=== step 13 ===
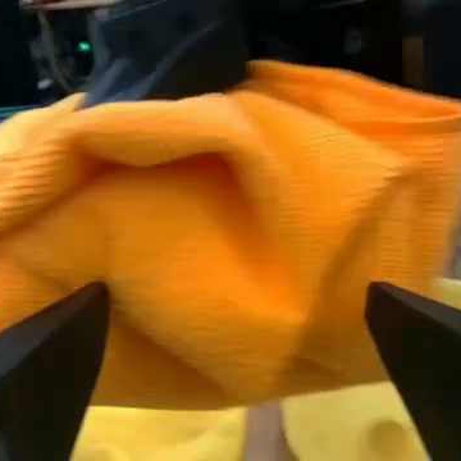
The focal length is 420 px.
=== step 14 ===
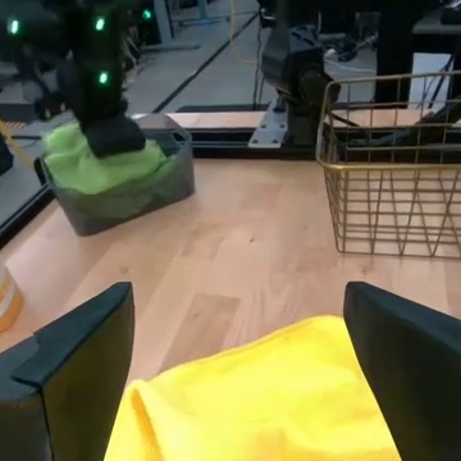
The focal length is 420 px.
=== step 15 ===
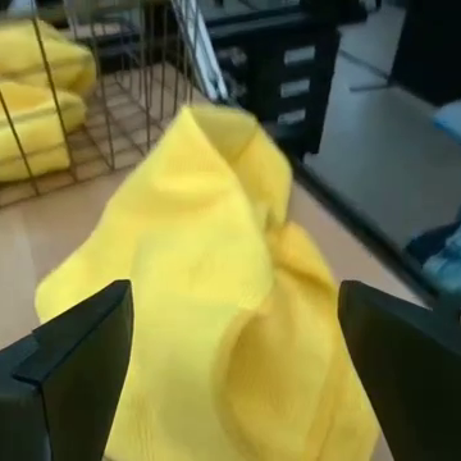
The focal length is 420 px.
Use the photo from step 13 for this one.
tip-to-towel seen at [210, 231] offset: Left: 1 cm / up: 2 cm / forward: 0 cm.
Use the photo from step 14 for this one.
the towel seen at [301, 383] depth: 32 cm.
